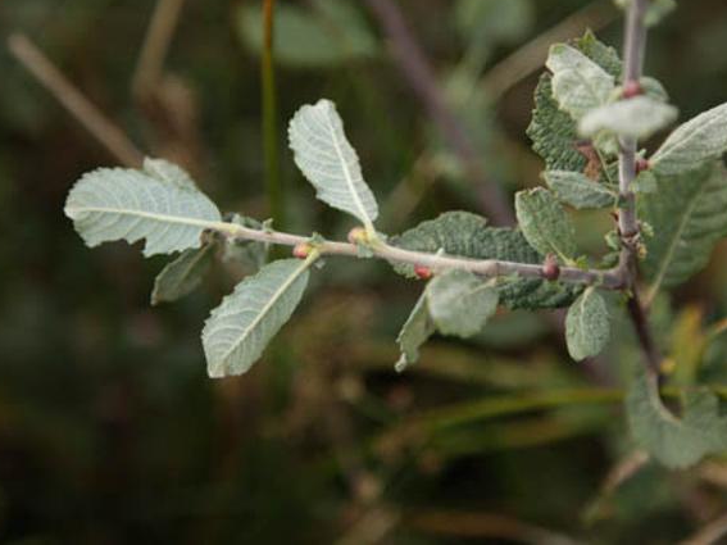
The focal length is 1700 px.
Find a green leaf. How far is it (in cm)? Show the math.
Pixel: (487, 246)
Endpoints: (418, 225), (575, 296)
Size in pixels = sqrt((575 - 418)^2 + (296 - 225)^2) = 172 px
True size: about 2.7 cm
Depth = focal length * true size / size in pixels = 1700 * 2.7 / 172 = 26.7 cm
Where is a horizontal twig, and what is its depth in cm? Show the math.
Pixel: (419, 257)
Endpoints: (212, 226), (619, 284)
Size in pixels = sqrt((619 - 212)^2 + (284 - 226)^2) = 411 px
True size: about 6.1 cm
Depth = focal length * true size / size in pixels = 1700 * 6.1 / 411 = 25.2 cm
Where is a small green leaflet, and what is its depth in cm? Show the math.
Pixel: (141, 208)
Endpoints: (66, 201), (219, 214)
Size in pixels = sqrt((219 - 66)^2 + (214 - 201)^2) = 154 px
True size: about 2.4 cm
Depth = focal length * true size / size in pixels = 1700 * 2.4 / 154 = 26.5 cm
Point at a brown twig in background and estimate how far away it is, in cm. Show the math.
Pixel: (75, 101)
Endpoints: (9, 36), (140, 166)
Size in pixels = sqrt((140 - 9)^2 + (166 - 36)^2) = 185 px
True size: about 4.4 cm
Depth = focal length * true size / size in pixels = 1700 * 4.4 / 185 = 40.4 cm
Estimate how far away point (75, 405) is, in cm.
43.7
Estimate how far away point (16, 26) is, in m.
0.449
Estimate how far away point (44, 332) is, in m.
0.440
